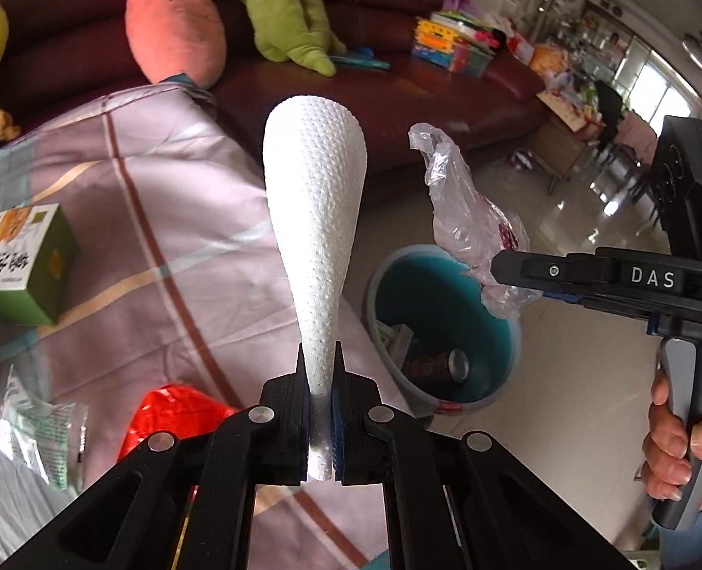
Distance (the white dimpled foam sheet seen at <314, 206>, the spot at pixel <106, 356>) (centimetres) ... 22.1
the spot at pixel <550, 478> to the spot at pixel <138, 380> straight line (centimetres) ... 106.8
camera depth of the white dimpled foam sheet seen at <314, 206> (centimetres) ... 10.1
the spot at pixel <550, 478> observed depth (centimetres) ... 70.4
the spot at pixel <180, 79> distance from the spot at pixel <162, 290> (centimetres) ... 37.8
